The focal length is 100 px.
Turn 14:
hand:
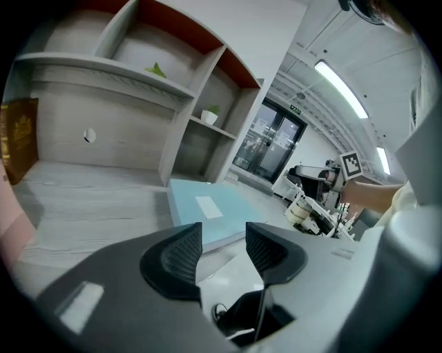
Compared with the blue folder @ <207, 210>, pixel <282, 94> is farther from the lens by 183.5cm.
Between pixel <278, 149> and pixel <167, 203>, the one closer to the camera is pixel <167, 203>.
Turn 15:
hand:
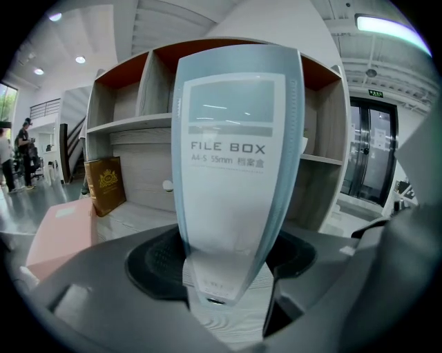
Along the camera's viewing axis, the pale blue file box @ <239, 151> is 4.3cm out.
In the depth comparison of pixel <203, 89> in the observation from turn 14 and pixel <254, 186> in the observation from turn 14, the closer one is pixel <203, 89> in the observation from turn 14.
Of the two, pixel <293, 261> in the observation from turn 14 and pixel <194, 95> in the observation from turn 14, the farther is pixel <194, 95> in the observation from turn 14.
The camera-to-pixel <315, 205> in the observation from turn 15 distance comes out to 29.4cm.
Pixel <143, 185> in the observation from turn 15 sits 36.7cm from the camera.
